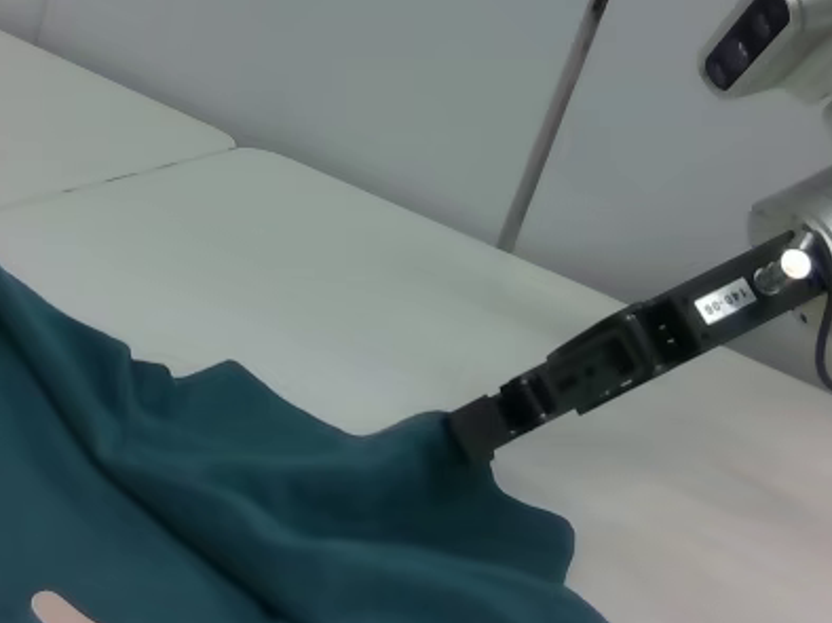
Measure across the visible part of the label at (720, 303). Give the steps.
Physical span: about 2.0 cm
Opposite edges: (700, 314), (751, 288)
Span in pixels = sqrt((751 - 700)^2 + (314 - 288)^2) = 57 px
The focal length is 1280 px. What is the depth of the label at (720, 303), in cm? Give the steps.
Distance = focal length * physical span / span in pixels = 1280 * 2.0 / 57 = 44.9 cm
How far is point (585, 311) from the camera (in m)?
0.756
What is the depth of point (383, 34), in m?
0.847
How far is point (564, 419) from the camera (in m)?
0.598
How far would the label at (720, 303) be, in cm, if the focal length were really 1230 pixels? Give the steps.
Distance = focal length * physical span / span in pixels = 1230 * 2.0 / 57 = 43.2 cm
